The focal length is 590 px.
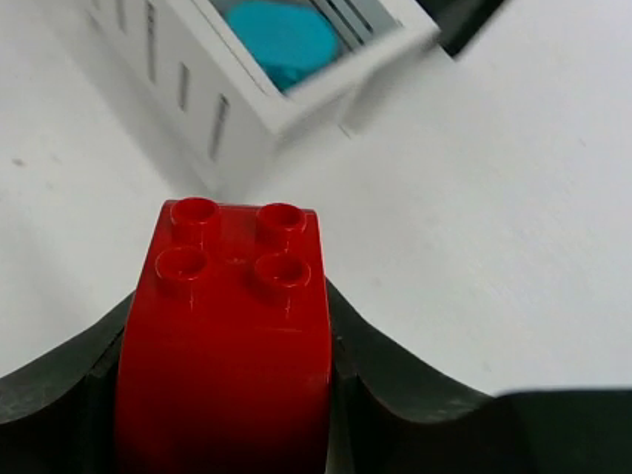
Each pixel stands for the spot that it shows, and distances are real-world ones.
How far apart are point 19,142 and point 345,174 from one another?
0.214 meters

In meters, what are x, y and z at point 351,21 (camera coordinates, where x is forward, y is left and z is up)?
(0.311, -0.019, 0.115)

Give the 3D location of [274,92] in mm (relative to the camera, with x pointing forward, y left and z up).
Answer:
(259, 19, 65)

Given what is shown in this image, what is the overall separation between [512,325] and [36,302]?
302mm

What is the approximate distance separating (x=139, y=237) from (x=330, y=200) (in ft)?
0.417

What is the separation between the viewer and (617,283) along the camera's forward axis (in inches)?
16.90

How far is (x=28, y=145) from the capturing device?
1.161 feet

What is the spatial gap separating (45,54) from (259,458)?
365 mm

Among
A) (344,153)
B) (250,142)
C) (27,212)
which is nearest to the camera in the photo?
(250,142)

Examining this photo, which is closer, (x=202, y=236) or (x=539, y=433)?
(x=539, y=433)

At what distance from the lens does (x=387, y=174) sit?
40.9 centimetres

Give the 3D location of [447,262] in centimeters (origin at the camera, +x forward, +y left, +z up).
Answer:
(40.2, -8.7, -1.7)

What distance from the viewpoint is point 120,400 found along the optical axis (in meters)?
0.086

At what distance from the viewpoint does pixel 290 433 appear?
0.091m

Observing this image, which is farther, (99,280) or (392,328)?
(392,328)

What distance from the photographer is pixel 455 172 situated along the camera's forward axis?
1.383 ft

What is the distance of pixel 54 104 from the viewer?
14.35 inches

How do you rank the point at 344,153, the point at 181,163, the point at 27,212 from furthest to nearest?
the point at 344,153, the point at 181,163, the point at 27,212

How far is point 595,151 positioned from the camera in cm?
45.6

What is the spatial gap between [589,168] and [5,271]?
16.15 inches

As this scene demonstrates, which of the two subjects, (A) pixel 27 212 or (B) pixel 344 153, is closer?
(A) pixel 27 212

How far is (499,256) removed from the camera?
0.413 metres

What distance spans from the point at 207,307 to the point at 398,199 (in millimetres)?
321
